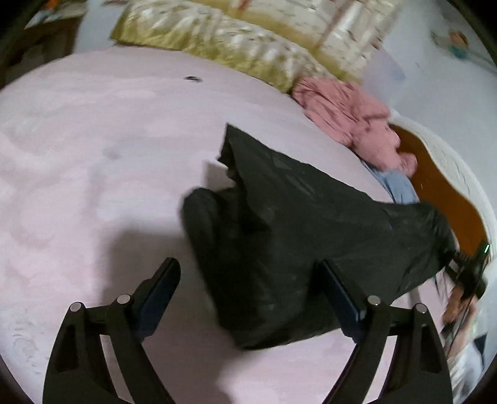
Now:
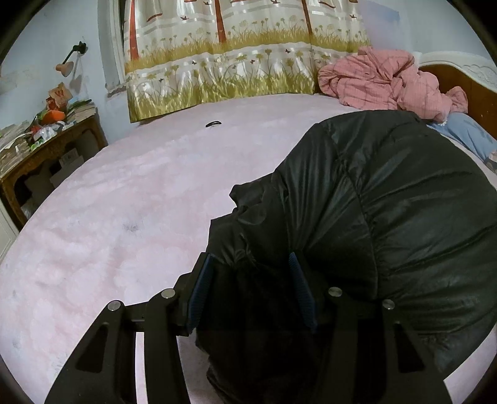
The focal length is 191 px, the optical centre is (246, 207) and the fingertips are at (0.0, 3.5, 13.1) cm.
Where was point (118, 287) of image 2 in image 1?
[100, 220]
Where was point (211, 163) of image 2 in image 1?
[194, 118]
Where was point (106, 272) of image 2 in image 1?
[84, 199]
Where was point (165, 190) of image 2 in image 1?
[148, 127]
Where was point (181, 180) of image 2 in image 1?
[165, 122]
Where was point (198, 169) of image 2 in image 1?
[182, 118]
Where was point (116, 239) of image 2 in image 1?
[96, 163]
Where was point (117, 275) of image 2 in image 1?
[99, 206]
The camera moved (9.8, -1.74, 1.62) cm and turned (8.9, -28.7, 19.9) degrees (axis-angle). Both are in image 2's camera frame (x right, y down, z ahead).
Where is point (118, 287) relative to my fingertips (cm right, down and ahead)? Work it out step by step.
Match in image 1: (100, 220)
Lens distortion: too large to triangulate
Depth by eye ≈ 14.9 cm
Right of the camera ≈ -13.1 cm
Down from the camera ≈ 8.1 cm
From the fingertips = (right, down, depth) - fingertips = (-13.1, 8.1, 14.9) - (0.0, 3.5, 13.1) = (-13.1, 4.6, 1.8) cm
Would closing now pinch that exact spot? no
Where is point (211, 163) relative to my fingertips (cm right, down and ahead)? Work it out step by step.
Match in image 1: (194, 118)
Lens distortion: too large to triangulate
Depth by eye ≈ 33.5 cm
Right of the camera ≈ -6.4 cm
Down from the camera ≈ -8.0 cm
From the fingertips = (right, down, depth) - fingertips = (-6.4, -8.0, 33.5) - (0.0, 3.5, 13.1) = (-6.4, -11.5, 20.4) cm
Would closing now pinch that exact spot? no
